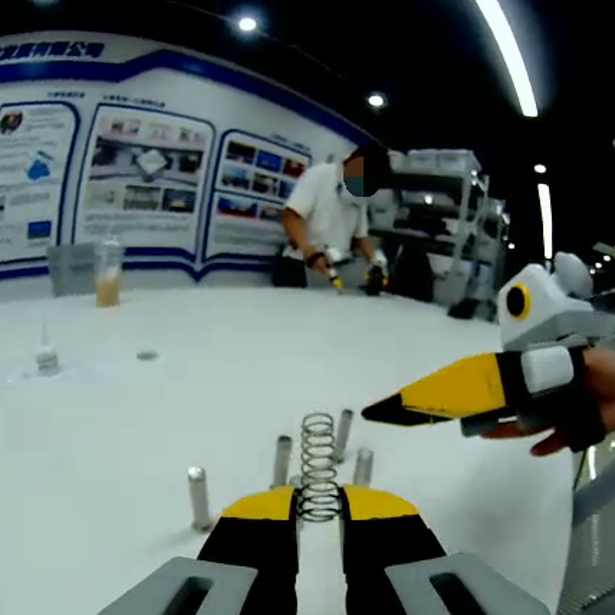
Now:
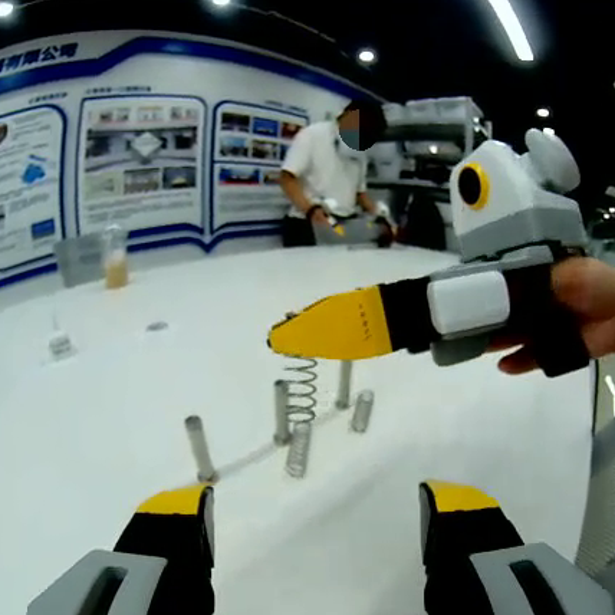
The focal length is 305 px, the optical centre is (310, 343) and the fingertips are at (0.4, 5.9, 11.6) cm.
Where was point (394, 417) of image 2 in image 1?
[393, 475]
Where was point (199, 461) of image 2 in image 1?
[196, 512]
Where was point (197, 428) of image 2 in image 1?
[199, 481]
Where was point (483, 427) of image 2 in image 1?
[474, 487]
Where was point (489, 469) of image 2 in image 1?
[478, 527]
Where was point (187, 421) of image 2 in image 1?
[190, 475]
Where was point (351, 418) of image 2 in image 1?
[352, 474]
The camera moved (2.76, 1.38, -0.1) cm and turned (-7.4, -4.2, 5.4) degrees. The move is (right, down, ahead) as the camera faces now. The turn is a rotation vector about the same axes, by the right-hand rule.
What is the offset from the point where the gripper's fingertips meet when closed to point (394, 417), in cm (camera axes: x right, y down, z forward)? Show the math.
Match in image 1: (393, 475)
Lens distortion: too large to triangulate
Depth by eye: about 28.4 cm
Right of the camera: about 8.2 cm
Down from the camera: about 7.2 cm
Offset = (right, down, depth) - fingertips = (8.2, 7.2, 28.4) - (0.4, 5.9, 11.6) = (7.8, 1.3, 16.8) cm
If I closed now, would that point be between the fingertips? no
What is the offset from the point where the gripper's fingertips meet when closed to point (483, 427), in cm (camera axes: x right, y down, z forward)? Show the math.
Match in image 1: (474, 487)
Lens distortion: too large to triangulate
Depth by eye: about 26.4 cm
Right of the camera: about 17.5 cm
Down from the camera: about 8.5 cm
Offset = (right, down, depth) - fingertips = (17.5, 8.5, 26.4) - (0.4, 5.9, 11.6) = (17.1, 2.6, 14.8) cm
If I closed now, would that point be between the fingertips? no
